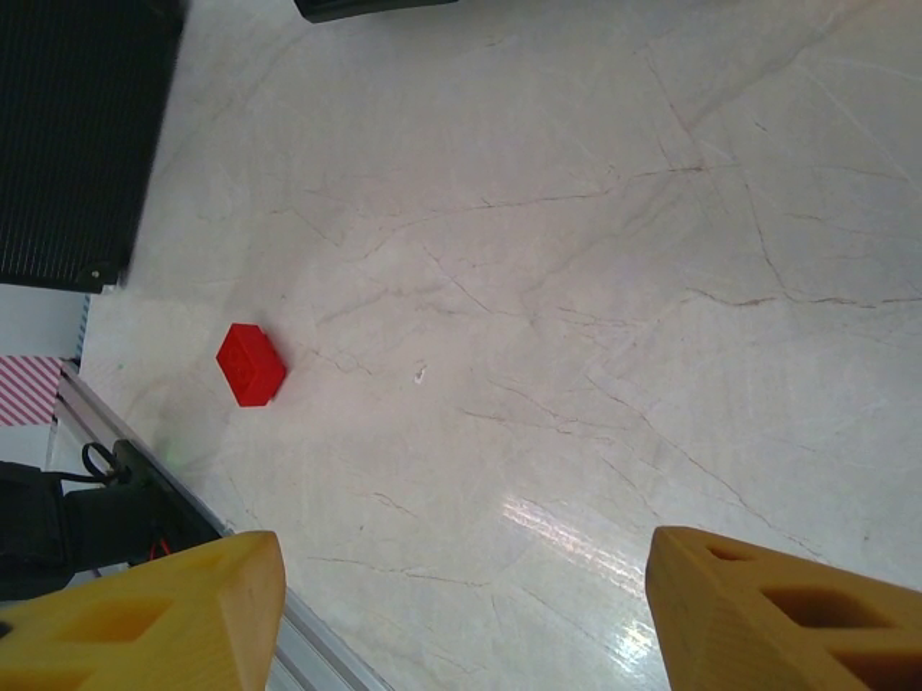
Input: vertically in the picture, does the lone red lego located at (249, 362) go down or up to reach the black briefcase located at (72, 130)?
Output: up
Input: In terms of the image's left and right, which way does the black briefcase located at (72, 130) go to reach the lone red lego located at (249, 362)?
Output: right
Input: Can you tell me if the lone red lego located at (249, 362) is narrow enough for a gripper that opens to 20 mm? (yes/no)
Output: No
